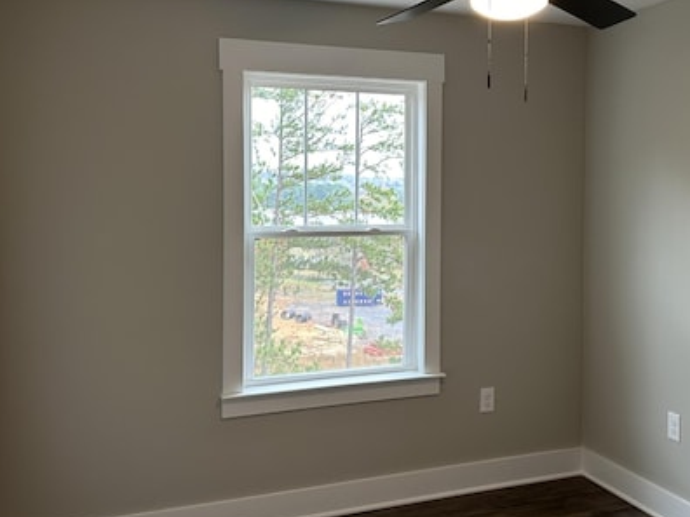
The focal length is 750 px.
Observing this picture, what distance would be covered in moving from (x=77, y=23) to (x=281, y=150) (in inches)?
38.7

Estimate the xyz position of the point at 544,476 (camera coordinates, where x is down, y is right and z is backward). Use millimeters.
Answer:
(1131, 1042, -3913)

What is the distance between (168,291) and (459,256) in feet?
4.52

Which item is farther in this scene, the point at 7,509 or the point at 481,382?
the point at 481,382

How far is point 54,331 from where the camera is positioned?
10.5 feet

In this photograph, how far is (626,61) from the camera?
3.50 m

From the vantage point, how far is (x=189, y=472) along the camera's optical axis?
11.2 feet

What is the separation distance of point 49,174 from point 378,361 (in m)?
1.69

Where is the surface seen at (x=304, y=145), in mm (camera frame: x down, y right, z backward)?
(-527, -186, -3485)

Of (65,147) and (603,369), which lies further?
(603,369)

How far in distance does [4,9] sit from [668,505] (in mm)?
3518

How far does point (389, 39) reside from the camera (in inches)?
137

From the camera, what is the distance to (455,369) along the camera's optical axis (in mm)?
3747

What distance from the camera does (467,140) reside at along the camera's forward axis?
12.0ft

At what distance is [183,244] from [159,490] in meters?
1.05

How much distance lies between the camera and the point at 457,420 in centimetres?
377

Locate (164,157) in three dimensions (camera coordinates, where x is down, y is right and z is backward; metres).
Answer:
(-0.43, -0.76, -3.25)

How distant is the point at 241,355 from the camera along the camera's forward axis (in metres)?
3.43

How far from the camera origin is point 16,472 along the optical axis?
10.6 feet

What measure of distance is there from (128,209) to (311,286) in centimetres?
88
